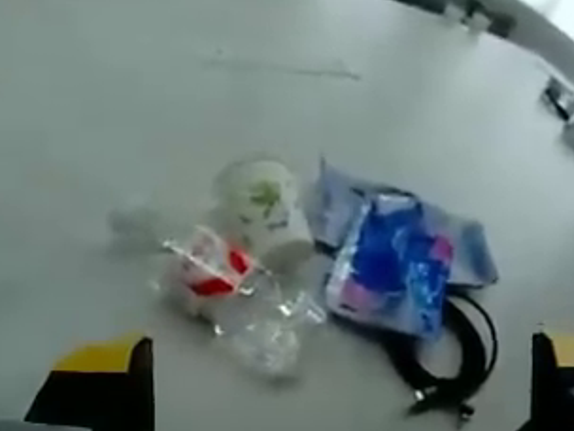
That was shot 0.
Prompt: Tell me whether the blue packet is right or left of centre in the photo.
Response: right

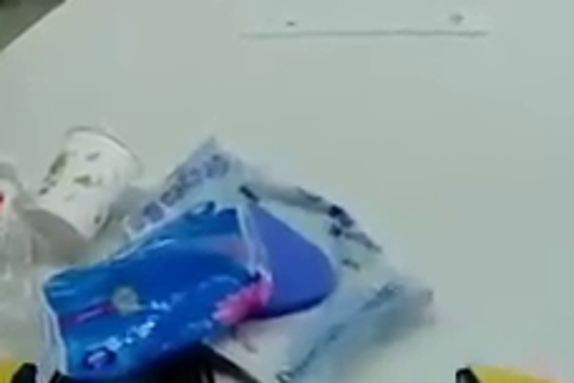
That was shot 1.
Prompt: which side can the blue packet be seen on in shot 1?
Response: left

